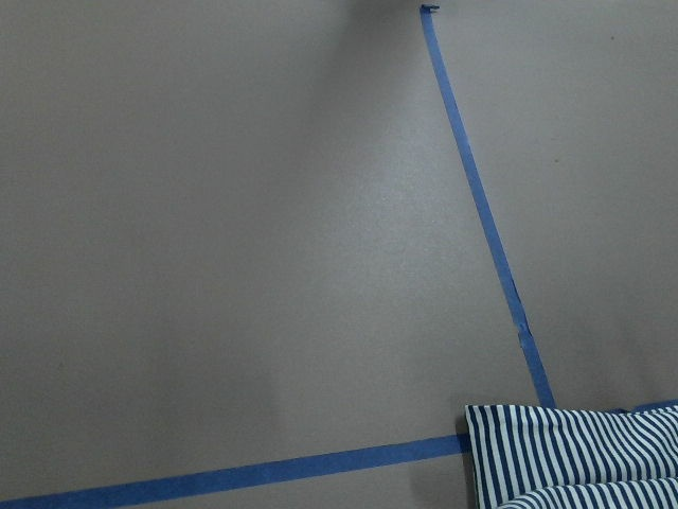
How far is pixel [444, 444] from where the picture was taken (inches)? approximately 10.7 in
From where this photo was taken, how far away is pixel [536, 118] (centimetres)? approximately 39.3 cm
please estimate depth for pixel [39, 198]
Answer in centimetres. approximately 29.1 cm
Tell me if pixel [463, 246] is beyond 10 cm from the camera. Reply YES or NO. YES
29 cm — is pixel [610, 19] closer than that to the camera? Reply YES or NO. NO
